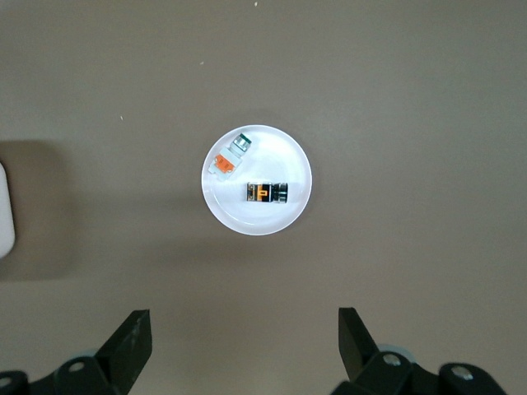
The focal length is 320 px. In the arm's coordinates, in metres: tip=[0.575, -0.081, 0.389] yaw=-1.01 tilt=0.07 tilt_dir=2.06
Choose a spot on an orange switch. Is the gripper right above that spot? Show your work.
Orange switch: at (224, 164)
Going straight down, the gripper lands at: (272, 208)
Offset right in the picture: about -0.077 m
Offset up in the picture: about 0.077 m
Picture right, in the arm's axes = (cos(yaw), sin(yaw)) = (cos(-1.01), sin(-1.01)) = (0.532, -0.847)
Picture up, in the arm's axes = (-sin(yaw), cos(yaw)) = (0.847, 0.532)
Move = offset right * picture right + offset up * picture up = -0.077 * (0.532, -0.847) + 0.077 * (0.847, 0.532) = (0.024, 0.106) m
Goal = tip + move = (0.575, -0.081) + (0.024, 0.106) = (0.599, 0.025) m
Distance to move = sqrt(0.024^2 + 0.106^2) = 0.109 m
Lined up (within 0.02 m)? 0.109 >= 0.02, so no
